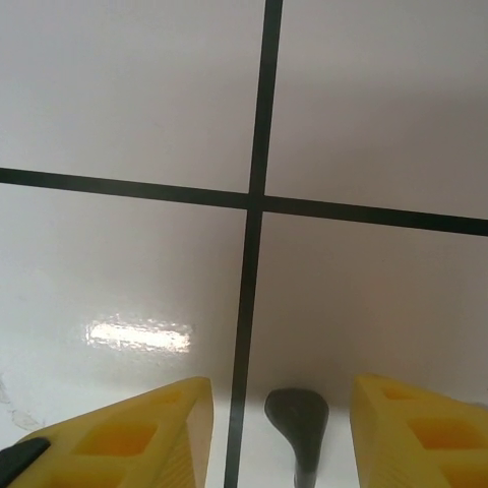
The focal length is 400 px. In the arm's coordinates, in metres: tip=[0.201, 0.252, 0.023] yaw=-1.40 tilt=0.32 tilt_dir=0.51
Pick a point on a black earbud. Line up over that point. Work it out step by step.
Black earbud: at (296, 412)
Going straight down, the gripper lands at: (286, 368)
Offset right in the image ≈ 0.004 m
Offset up in the image ≈ -0.009 m
Image right, in the arm's axes = (cos(yaw), sin(yaw)) = (cos(-1.40), sin(-1.40)) = (0.170, -0.985)
Image up, in the arm's axes = (-sin(yaw), cos(yaw)) = (0.985, 0.170)
Move = offset right × image right + offset up × image up = 0.004 × (0.170, -0.985) + (-0.009) × (0.985, 0.170) = (-0.008, -0.005) m
Goal = tip + move = (0.201, 0.252) + (-0.008, -0.005) = (0.193, 0.247) m
Length of the move = √((-0.008)² + (-0.005)²) = 0.009 m
Already lined up (within 0.02 m)? 0.009 < 0.02, so yes
